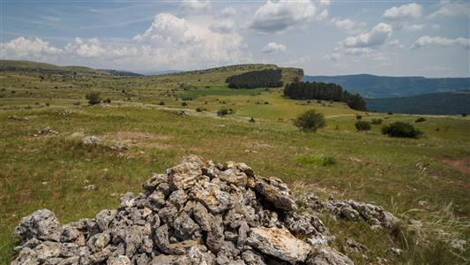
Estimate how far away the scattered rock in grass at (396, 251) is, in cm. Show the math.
Opposite edges: (389, 250), (403, 251)
Actual span ≈ 38.8 cm
Apparent span = √((403 − 389)² + (251 − 250)²) = 14 px
Focal length ≈ 290 px
Distance from the camera = focal length × actual span ÷ apparent span = 290 × 38.8 ÷ 14 = 803.7 cm
